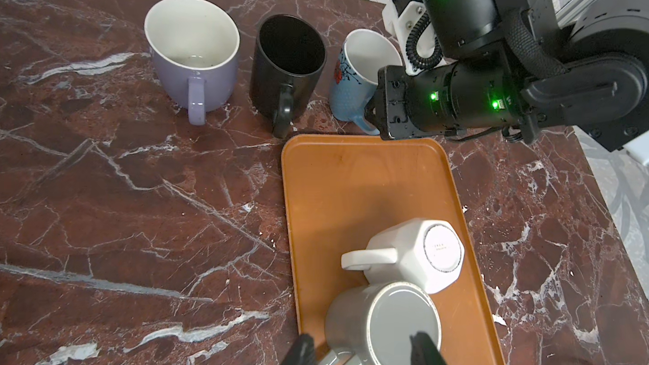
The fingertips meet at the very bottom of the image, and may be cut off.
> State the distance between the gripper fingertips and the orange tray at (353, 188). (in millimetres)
332 mm.
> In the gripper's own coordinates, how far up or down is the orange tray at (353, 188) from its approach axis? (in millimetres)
116 mm down.
